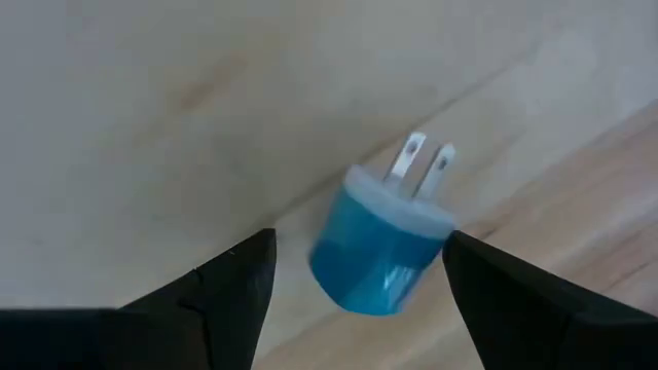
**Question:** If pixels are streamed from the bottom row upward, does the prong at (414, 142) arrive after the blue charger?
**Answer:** Yes

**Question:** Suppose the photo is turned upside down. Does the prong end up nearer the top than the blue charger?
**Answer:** No

